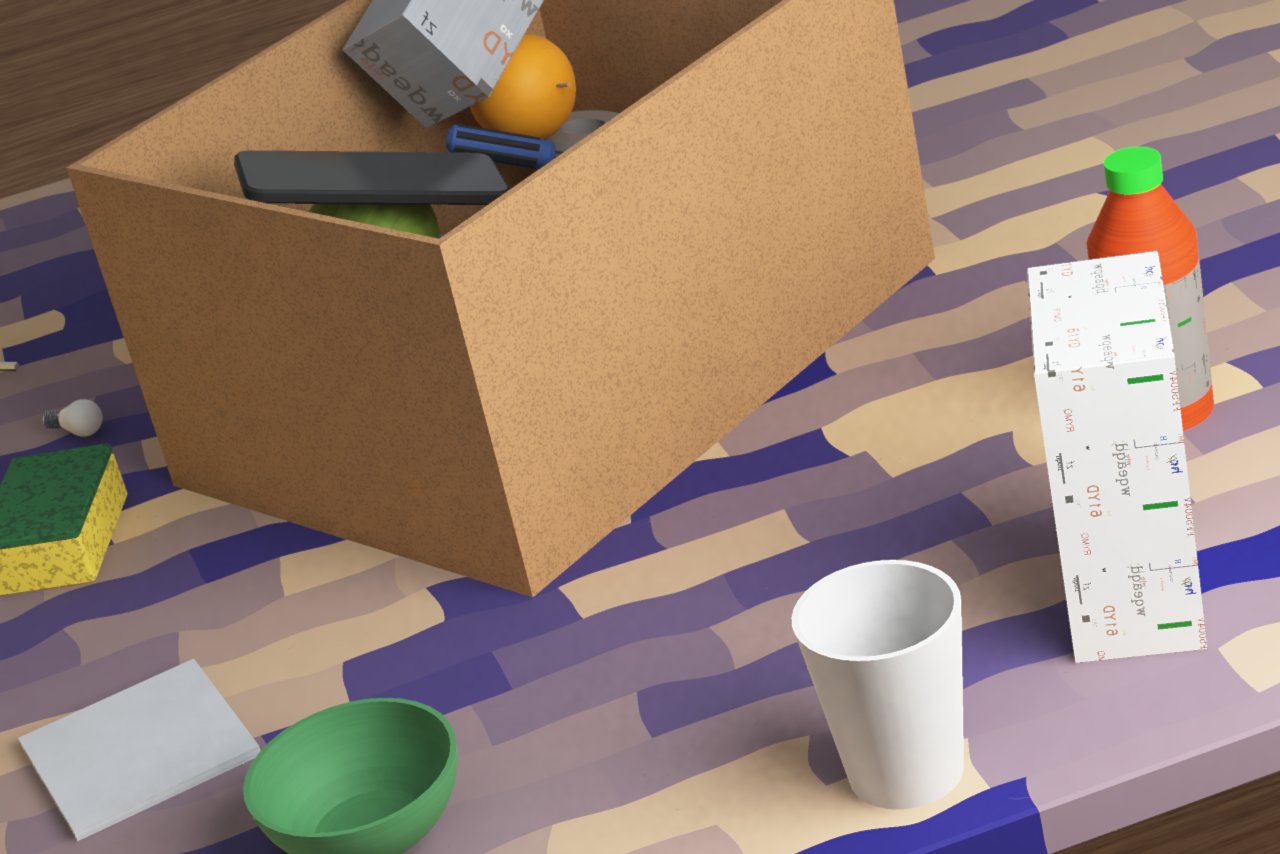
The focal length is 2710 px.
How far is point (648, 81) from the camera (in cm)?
180.1
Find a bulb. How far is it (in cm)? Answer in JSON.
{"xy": [75, 418], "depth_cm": 173.2}
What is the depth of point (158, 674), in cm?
148.0
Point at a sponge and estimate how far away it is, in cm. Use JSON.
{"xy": [57, 517], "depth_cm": 158.5}
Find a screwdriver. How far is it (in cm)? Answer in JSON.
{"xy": [501, 146], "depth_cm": 167.6}
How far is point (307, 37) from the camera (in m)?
1.676
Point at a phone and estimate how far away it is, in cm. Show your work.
Location: (368, 177)
Edges: (238, 176), (503, 178)
Size in the image = sqrt((503 - 238)**2 + (178 - 176)**2) = 265 px
Physical size ~ 15.3 cm
Depth = focal length * physical size / size in the image = 2710 * 15.3 / 265 = 156.5 cm
